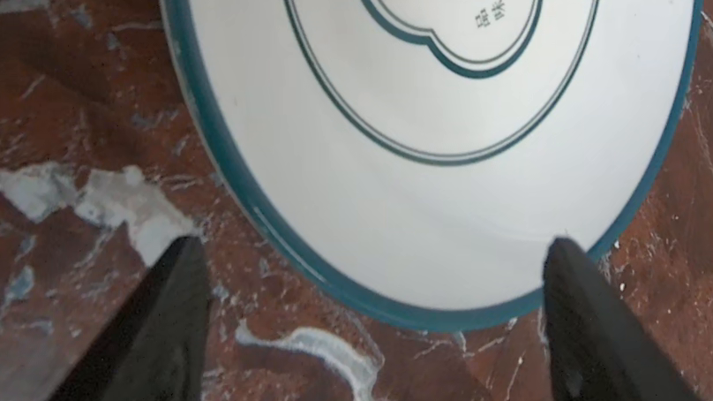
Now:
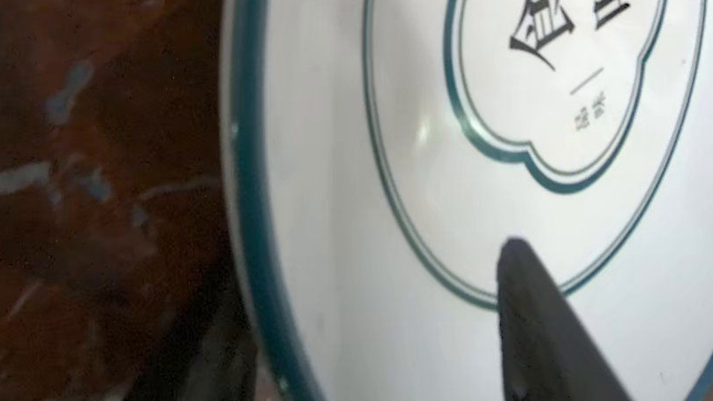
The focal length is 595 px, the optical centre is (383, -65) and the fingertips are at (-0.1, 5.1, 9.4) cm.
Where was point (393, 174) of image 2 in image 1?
[307, 36]
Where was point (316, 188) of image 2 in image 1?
[239, 37]
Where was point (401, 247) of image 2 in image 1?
[319, 93]
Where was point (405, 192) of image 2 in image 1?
[319, 51]
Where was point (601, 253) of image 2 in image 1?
[513, 133]
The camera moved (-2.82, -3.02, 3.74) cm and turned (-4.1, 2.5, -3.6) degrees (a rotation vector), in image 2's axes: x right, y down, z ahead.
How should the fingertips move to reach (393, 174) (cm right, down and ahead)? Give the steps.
Match in image 1: (307, 36)
Lens distortion: small
Corrected for the turn = (307, 36) rotated by (4.1, -2.5, 3.6) degrees = (276, -13)
Parallax in y = -13 - 174 = -187 px
Pixels from centre = -13 - (-65) = 52 px
Depth = (focal length × move down - pixels from centre × move ahead) / parallax = (595 × (-3.02) - 52 × 3.74) / (-187) = (-1796.9 - 194.48) / (-187) = -1991.38 / (-187) = 10.6 cm
Right of the camera ≈ 0.2 cm
Down from the camera ≈ 4.0 cm
From the fingertips = (right, down, depth) - fingertips = (0.2, 4.0, 10.6) - (-0.1, 5.1, 9.4) = (0.3, -1.1, 1.2) cm
Between the fingers? no
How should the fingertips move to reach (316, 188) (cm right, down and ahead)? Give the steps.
Match in image 1: (239, 37)
Lens distortion: small
Corrected for the turn = (239, 37) rotated by (4.1, -2.5, 3.6) degrees = (208, -15)
Parallax in y = -15 - 188 = -203 px
Pixels from centre = -15 - (-65) = 50 px
Depth = (focal length × move down - pixels from centre × move ahead) / parallax = (595 × (-3.02) - 50 × 3.74) / (-203) = (-1796.9 - 187) / (-203) = -1983.9 / (-203) = 9.8 cm
Right of the camera ≈ -1.1 cm
Down from the camera ≈ 3.9 cm
From the fingertips = (right, down, depth) - fingertips = (-1.1, 3.9, 9.8) - (-0.1, 5.1, 9.4) = (-1.0, -1.2, 0.4) cm
Between the fingers? maybe
